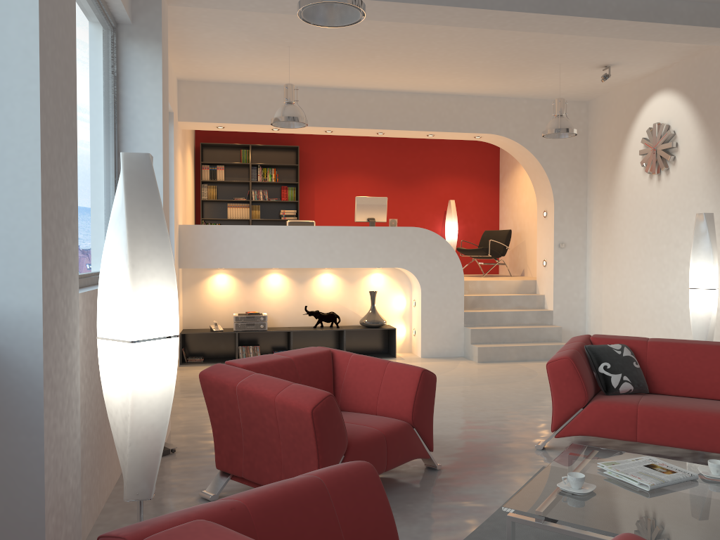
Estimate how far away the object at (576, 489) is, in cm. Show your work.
Edge pixels: (557, 483), (593, 491)
Actual span ≈ 16.8 cm
Span in pixels = sqrt((593 - 557)^2 + (491 - 483)^2) = 37 px
Focal length ≈ 620 px
Depth = focal length * actual span / span in pixels = 620 * 16.8 / 37 = 281.5 cm
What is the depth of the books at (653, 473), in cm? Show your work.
Edge pixels: (597, 463), (697, 478)
Actual span ≈ 50.0 cm
Span in pixels = sqrt((697 - 597)^2 + (478 - 463)^2) = 101 px
Depth = focal length * actual span / span in pixels = 620 * 50.0 / 101 = 306.9 cm
